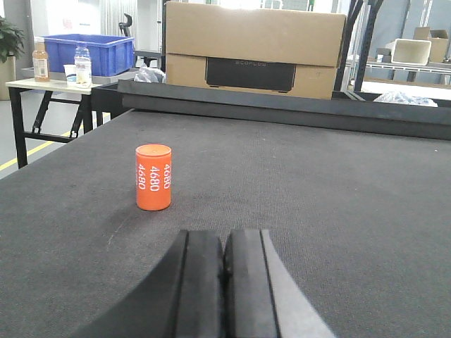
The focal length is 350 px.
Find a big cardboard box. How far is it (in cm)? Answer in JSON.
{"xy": [254, 50], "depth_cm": 93.4}
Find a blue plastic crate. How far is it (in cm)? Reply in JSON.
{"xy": [106, 58], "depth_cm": 161.9}
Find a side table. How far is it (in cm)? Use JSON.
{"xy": [42, 86], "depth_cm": 151.0}
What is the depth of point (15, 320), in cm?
28.5
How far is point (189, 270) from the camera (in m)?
0.089
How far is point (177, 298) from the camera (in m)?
0.080
